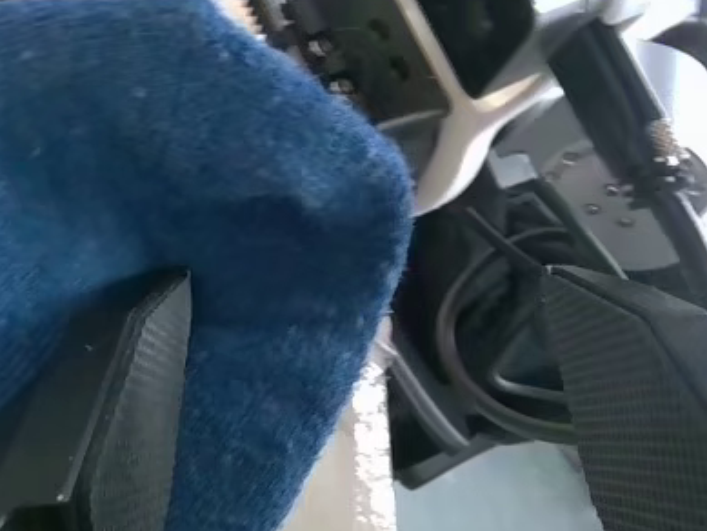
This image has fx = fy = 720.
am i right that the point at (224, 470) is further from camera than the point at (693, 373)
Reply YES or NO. YES
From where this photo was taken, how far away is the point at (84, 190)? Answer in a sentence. The point at (84, 190) appears at a camera distance of 87 millimetres.
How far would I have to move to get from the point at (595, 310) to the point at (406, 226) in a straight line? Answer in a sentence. Measured in 3D, the distance from the point at (595, 310) to the point at (406, 226) is 27 millimetres.
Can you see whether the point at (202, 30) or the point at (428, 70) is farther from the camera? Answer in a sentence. Of the point at (202, 30) and the point at (428, 70), the more remote from the camera is the point at (428, 70).
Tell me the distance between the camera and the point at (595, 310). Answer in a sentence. The image puts the point at (595, 310) at a depth of 92 millimetres.
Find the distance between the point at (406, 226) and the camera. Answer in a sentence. The point at (406, 226) sits 101 millimetres from the camera.
